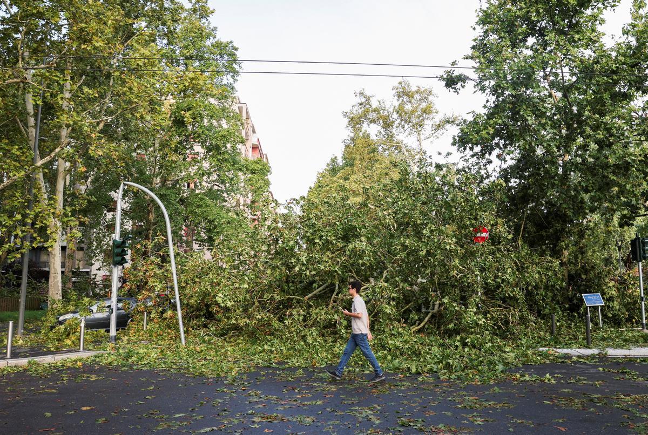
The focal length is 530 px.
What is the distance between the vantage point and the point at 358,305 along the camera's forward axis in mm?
9781

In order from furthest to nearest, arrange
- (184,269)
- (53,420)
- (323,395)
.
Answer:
(184,269)
(323,395)
(53,420)

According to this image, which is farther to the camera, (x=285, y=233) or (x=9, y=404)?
(x=285, y=233)

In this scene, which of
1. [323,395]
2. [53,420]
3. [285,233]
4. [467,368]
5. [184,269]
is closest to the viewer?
[53,420]

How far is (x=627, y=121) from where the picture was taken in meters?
16.0

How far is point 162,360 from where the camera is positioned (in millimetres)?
12898

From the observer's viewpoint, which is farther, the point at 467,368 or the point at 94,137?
the point at 94,137

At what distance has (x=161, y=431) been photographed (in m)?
6.21

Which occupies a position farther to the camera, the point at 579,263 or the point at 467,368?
the point at 579,263

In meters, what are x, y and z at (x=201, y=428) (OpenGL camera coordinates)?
(-1.47, -2.53, -6.34)

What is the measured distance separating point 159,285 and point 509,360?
11.2 metres

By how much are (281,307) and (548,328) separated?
8.16m

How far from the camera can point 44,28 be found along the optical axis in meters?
19.9

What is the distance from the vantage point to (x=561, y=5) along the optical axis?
1798cm

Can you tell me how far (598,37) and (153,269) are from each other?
55.3 feet

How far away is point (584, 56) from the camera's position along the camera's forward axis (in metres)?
16.8

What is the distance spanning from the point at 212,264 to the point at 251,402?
9.84 m

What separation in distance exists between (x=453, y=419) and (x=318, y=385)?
315 cm

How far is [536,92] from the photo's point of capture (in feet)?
54.3

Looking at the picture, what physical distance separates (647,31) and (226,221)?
20.7 metres

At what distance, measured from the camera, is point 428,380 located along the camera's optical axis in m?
9.72

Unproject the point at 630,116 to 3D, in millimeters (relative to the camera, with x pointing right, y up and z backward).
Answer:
(9366, 3095, -16141)

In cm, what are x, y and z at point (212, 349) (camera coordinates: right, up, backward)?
(-299, -356, -1418)
